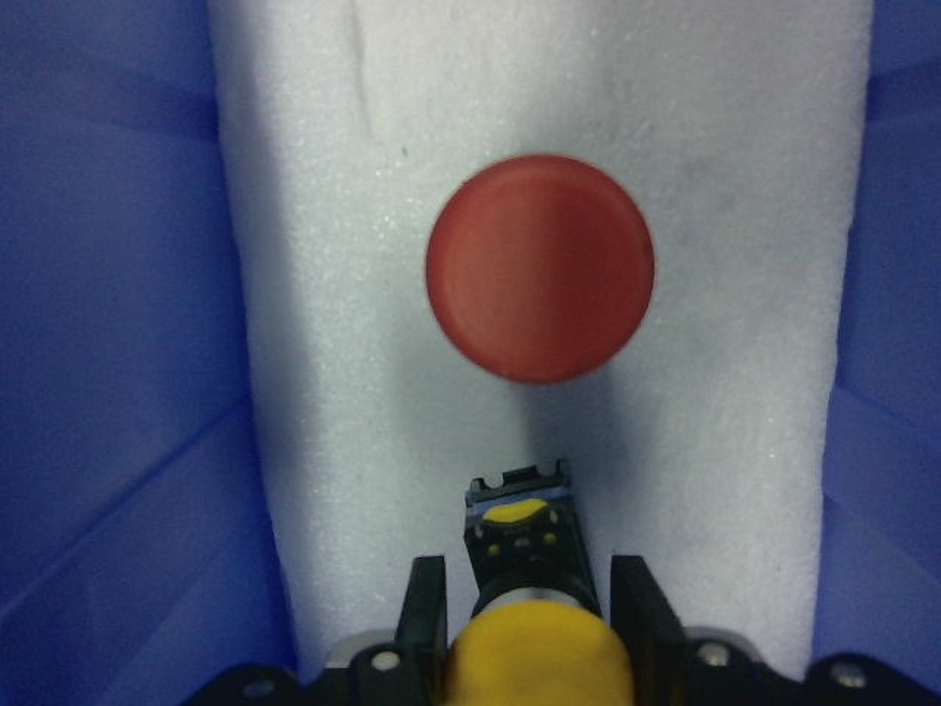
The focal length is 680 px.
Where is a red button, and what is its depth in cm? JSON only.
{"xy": [540, 261], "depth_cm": 11.0}
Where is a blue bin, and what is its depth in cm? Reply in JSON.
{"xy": [141, 587], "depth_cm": 14.3}
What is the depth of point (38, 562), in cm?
11.3
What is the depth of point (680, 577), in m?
0.210
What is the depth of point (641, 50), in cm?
17.7
